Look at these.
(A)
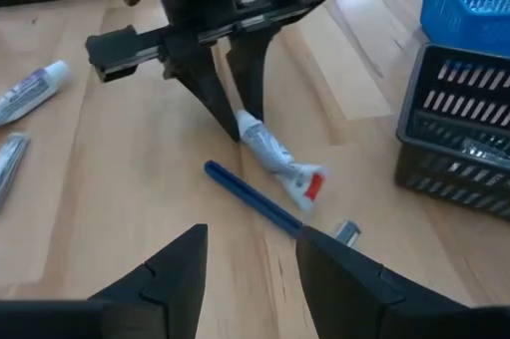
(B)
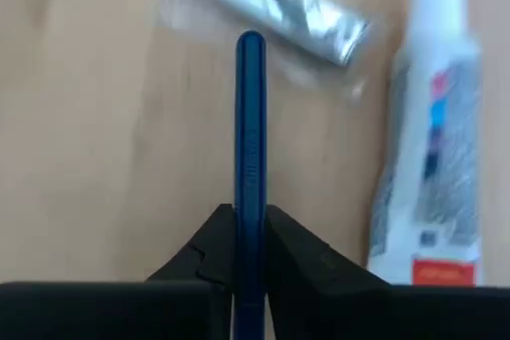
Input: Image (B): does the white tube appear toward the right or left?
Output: right
